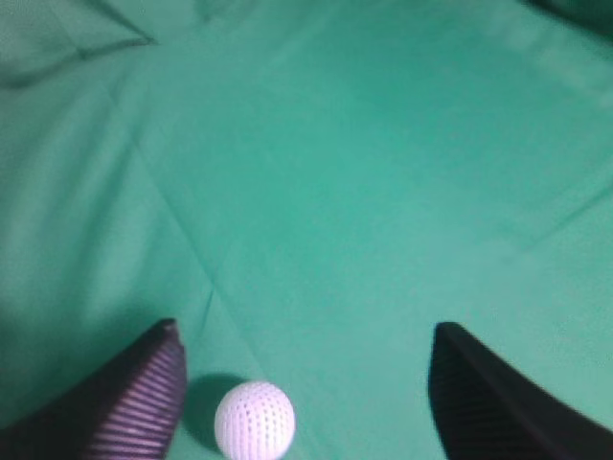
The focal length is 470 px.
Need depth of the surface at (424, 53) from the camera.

409 millimetres

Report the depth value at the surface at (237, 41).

447 millimetres

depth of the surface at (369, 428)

246 millimetres

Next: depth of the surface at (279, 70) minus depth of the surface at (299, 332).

140 millimetres

